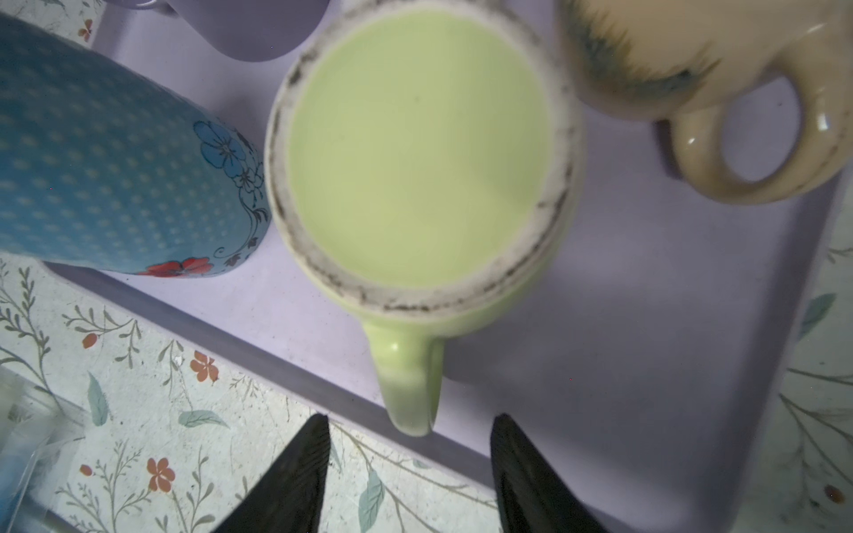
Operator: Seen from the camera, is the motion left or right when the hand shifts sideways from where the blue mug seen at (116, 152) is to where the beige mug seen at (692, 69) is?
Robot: right
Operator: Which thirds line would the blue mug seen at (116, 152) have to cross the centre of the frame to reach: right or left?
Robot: right
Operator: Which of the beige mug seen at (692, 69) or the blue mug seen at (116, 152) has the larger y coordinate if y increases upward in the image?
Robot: the beige mug
